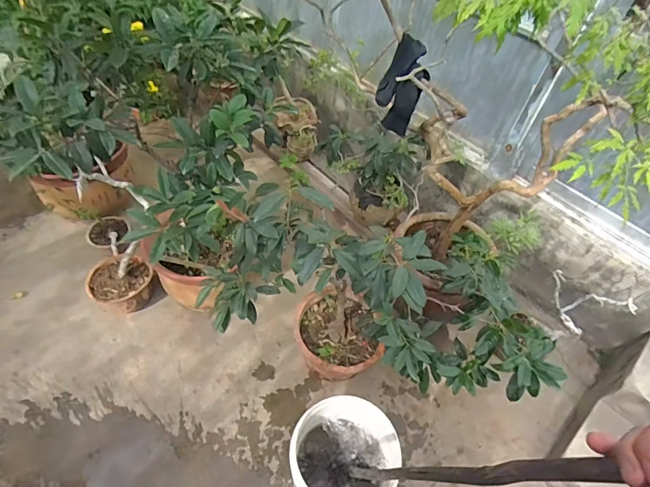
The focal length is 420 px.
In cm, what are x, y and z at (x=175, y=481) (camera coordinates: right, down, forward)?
(-47.4, 75.9, 132.3)

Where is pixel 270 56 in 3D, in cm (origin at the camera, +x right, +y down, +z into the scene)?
(-14.5, -49.5, 110.2)

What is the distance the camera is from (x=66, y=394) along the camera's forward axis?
4.827ft

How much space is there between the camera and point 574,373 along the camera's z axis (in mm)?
1724

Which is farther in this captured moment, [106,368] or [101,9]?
[106,368]

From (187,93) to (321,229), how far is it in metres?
0.53

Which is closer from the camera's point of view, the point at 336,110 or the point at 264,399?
the point at 264,399

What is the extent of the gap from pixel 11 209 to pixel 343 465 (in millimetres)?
1945

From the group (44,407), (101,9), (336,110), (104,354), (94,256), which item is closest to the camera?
(101,9)

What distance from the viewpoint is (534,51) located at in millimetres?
1386

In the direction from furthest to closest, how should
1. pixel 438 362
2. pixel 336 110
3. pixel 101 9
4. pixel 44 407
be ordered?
1. pixel 336 110
2. pixel 44 407
3. pixel 438 362
4. pixel 101 9

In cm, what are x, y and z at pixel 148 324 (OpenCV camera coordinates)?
(-70.6, 32.6, 167.0)

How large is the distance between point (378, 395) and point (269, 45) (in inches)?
49.29

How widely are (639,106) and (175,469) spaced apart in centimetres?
152.5

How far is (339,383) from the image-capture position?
158.4cm

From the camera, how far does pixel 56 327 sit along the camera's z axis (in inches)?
63.82

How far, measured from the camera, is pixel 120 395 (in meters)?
1.47

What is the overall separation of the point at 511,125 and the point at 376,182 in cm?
59.3

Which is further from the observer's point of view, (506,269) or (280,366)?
(506,269)

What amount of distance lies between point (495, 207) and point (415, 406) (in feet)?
2.91

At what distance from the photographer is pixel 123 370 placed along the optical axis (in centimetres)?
153.9

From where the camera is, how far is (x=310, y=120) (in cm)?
200.0

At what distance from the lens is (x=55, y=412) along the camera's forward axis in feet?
4.67
